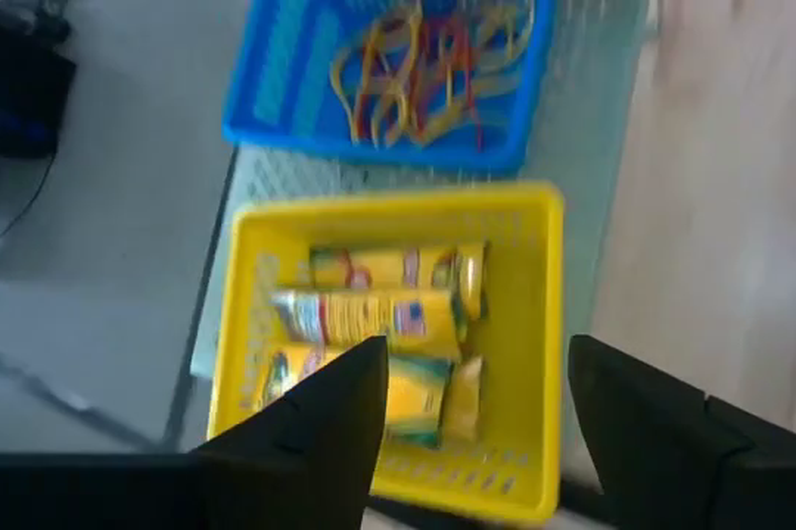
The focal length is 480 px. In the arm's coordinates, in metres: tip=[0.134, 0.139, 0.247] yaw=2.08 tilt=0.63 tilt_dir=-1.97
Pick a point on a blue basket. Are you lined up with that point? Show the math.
Blue basket: pixel (297, 22)
Where the gripper would land if it went straight down: (603, 340)
Error right in the picture ≈ -0.155 m
Error up in the picture ≈ 0.199 m
Picture right, in the arm's axes = (cos(yaw), sin(yaw)) = (cos(2.08), sin(2.08)) = (-0.487, 0.873)
Picture up, in the arm's axes = (-sin(yaw), cos(yaw)) = (-0.873, -0.487)
Move = error right · picture right + error up · picture up = -0.155 · (-0.487, 0.873) + 0.199 · (-0.873, -0.487) = (-0.098, -0.232) m
Goal = tip + move = (0.134, 0.139) + (-0.098, -0.232) = (0.036, -0.093) m
Length of the move = √((-0.098)² + (-0.232)²) = 0.252 m
Lined up (within 0.02 m)? 0.252 ≥ 0.02, so no
